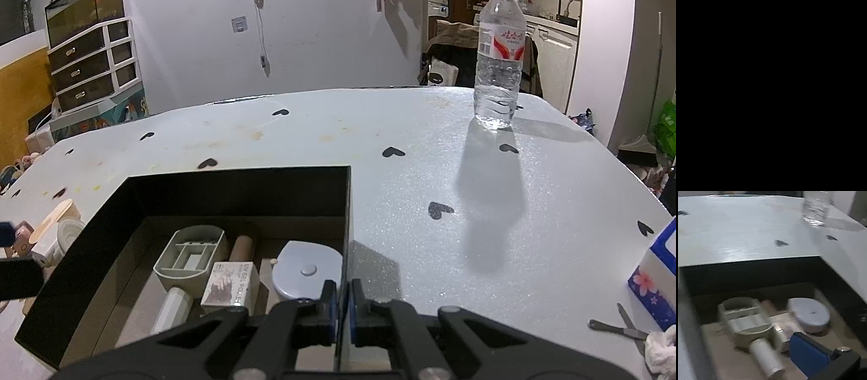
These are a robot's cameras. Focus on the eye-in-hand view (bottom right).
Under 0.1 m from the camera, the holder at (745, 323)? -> no
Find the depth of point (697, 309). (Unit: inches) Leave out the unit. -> 11.4
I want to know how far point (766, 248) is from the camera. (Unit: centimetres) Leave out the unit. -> 46.4
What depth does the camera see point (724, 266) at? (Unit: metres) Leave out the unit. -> 0.274
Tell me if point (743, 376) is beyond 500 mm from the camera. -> no
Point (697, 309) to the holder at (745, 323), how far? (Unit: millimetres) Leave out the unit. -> 62
